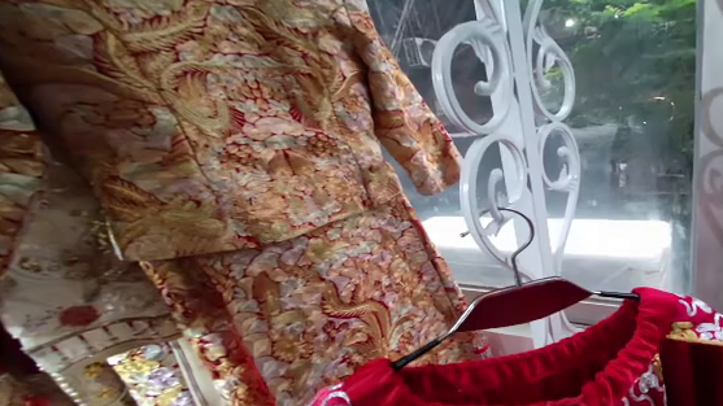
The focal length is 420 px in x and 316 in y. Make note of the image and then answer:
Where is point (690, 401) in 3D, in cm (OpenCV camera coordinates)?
(32.5, 27.5, 32.8)

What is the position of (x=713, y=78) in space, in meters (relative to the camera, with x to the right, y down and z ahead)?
(0.417, -0.207, 0.416)

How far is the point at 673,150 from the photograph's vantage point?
1.626ft

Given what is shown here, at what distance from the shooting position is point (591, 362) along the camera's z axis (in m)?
0.337

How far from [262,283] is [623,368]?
40.0 centimetres

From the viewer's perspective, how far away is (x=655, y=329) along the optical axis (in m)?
0.304

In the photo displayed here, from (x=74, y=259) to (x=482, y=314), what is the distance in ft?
1.393

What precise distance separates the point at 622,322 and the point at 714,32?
1.508ft

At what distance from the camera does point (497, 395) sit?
345 mm

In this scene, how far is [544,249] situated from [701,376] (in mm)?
251

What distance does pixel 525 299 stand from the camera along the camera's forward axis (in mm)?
304

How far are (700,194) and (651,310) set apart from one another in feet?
1.019

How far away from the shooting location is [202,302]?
0.520 metres

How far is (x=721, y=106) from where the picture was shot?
41.8 centimetres

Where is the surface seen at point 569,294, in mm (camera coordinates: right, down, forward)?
(165, 100, 302)

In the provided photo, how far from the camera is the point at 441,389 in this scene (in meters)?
0.343

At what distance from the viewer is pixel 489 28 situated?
0.923 feet
